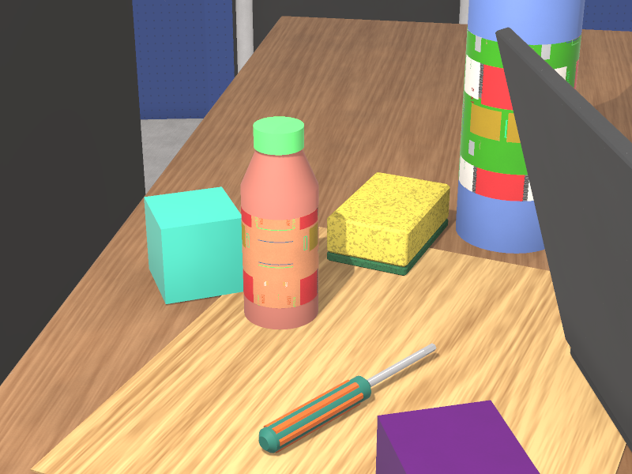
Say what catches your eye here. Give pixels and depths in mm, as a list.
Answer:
- bottle (280, 227): 672 mm
- sponge (388, 223): 764 mm

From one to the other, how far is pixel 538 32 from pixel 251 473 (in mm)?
344

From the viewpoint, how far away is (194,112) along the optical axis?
374.9cm

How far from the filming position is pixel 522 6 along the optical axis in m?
0.726

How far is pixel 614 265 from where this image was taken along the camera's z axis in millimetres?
497

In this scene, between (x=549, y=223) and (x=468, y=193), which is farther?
(x=468, y=193)

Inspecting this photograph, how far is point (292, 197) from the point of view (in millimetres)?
666

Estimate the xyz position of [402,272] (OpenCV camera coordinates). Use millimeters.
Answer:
(58, 24, 765)

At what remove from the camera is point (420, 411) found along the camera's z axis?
1.735 ft

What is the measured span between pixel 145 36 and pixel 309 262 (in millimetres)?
3058

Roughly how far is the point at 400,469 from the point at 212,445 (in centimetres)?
13.4

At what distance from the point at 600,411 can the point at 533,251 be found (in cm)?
19.9

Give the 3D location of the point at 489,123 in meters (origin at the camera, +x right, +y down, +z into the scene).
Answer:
(0.117, -0.076, 0.767)

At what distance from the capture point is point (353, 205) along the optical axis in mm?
791

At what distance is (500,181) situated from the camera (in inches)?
30.68

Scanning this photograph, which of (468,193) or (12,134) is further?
(12,134)

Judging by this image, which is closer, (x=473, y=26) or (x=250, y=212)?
(x=250, y=212)

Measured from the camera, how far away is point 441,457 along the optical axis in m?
0.497
